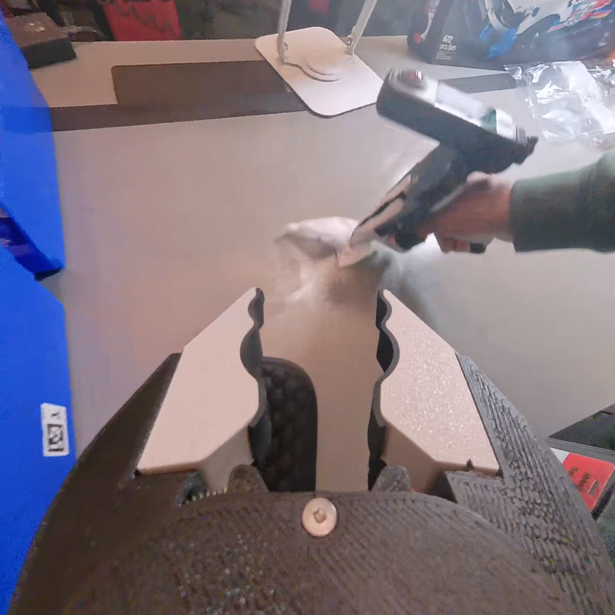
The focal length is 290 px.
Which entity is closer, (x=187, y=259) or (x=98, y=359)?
(x=98, y=359)

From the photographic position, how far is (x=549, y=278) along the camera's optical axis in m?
0.395

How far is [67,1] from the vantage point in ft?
5.633

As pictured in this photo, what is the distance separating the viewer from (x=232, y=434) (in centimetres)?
6.7

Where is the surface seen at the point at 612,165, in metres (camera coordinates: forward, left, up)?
(0.202, -0.219, 0.101)

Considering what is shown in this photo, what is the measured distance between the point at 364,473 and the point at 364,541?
0.864 ft

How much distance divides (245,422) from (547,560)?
0.062m

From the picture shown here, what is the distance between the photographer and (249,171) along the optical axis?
0.419m

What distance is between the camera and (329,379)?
1.012 ft

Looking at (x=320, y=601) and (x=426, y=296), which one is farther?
(x=426, y=296)

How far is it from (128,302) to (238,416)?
1.008 feet

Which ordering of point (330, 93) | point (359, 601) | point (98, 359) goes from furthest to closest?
point (330, 93) → point (98, 359) → point (359, 601)

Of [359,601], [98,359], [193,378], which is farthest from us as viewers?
[98,359]

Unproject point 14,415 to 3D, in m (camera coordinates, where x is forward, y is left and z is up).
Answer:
(0.197, 0.192, -0.072)

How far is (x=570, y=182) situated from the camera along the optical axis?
0.223 meters

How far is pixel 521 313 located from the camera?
367 millimetres

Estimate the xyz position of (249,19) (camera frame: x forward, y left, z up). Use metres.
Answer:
(1.886, 0.354, 1.767)

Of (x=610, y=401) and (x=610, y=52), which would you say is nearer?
(x=610, y=401)

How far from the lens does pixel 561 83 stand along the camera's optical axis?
22.08 inches

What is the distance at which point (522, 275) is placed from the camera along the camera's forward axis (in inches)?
15.45

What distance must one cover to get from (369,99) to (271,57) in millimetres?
186

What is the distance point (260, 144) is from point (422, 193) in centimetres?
28.0

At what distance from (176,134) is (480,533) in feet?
1.720
